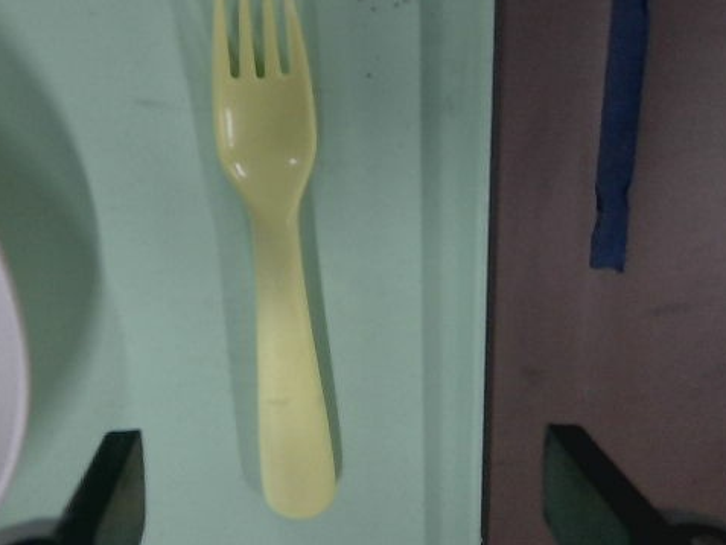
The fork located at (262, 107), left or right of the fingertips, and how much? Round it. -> Left 0.02 metres
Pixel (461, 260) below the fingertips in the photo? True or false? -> False
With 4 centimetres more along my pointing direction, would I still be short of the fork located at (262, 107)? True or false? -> False
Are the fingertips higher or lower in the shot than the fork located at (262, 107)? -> Lower
